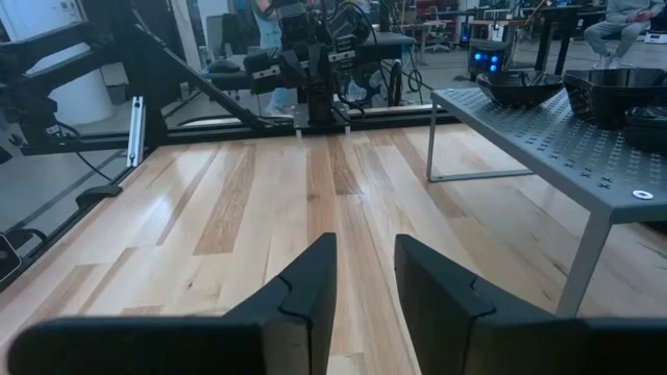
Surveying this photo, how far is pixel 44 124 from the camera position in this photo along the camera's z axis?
2.552 ft

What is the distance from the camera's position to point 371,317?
0.984 ft

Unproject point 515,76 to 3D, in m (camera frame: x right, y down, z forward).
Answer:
(0.213, -0.131, 0.391)

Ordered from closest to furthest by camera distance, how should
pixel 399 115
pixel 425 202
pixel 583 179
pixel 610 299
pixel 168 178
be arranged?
pixel 583 179
pixel 610 299
pixel 425 202
pixel 168 178
pixel 399 115

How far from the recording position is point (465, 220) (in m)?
0.427

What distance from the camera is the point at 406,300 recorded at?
9.2cm

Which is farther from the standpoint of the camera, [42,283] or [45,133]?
[45,133]

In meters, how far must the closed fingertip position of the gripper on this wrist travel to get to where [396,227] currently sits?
0.321

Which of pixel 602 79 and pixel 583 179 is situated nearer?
pixel 583 179

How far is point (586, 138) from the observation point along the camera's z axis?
0.939ft

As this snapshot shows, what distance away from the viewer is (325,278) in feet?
0.246

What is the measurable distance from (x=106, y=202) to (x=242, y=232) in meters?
0.251

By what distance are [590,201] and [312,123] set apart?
600mm

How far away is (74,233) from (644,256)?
2.191ft

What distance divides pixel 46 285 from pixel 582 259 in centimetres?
48.5

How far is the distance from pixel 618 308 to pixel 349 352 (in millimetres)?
240

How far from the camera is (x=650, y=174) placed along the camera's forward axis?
0.224 m

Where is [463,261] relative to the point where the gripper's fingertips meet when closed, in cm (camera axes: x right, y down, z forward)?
(12.8, 5.8, 24.9)

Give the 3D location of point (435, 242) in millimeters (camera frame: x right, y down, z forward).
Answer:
(119, 61, 392)

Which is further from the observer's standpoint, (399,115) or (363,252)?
(399,115)

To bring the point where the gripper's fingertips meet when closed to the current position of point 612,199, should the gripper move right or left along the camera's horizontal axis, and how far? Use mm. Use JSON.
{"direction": "right", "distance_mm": 155}

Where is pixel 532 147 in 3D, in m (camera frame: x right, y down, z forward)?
(0.163, -0.034, 0.275)

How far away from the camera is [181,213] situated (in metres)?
0.477

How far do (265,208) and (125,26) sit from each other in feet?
1.587

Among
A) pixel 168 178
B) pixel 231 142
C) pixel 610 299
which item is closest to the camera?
pixel 610 299

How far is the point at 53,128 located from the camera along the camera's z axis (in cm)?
80.2

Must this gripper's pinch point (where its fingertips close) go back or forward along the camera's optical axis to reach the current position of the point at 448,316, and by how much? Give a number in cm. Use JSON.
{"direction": "back", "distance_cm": 4.2}
